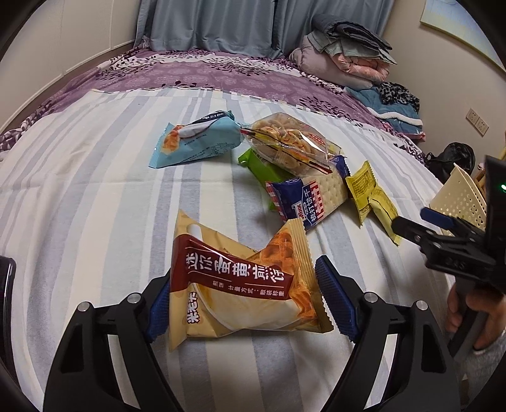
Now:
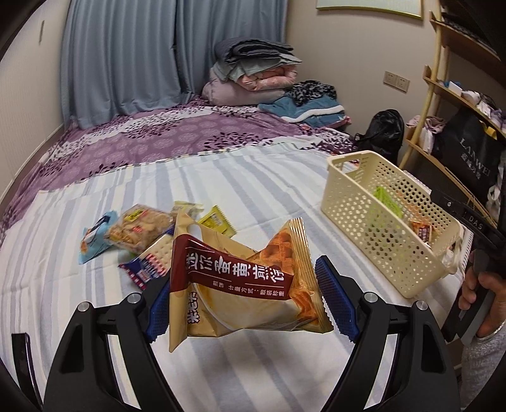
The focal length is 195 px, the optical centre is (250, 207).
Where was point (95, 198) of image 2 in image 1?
[179, 101]
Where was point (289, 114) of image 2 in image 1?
[373, 108]
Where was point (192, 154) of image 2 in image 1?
[289, 104]
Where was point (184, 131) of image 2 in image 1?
[275, 81]
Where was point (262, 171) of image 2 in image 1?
[377, 148]
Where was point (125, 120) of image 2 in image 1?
[205, 53]
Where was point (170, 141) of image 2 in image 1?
[262, 84]
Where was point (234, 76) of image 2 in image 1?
[331, 50]
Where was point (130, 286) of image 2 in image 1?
[254, 222]
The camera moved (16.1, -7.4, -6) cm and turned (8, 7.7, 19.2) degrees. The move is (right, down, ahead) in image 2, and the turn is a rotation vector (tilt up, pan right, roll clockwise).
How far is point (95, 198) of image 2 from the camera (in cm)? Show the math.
Same point in image 1: (179, 101)
Lens distortion: too large to triangulate
Depth by eye ≈ 37.4 cm
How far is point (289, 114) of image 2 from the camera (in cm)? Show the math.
Same point in image 1: (373, 108)
Lens distortion: too large to triangulate
Depth by eye ≈ 118.6 cm
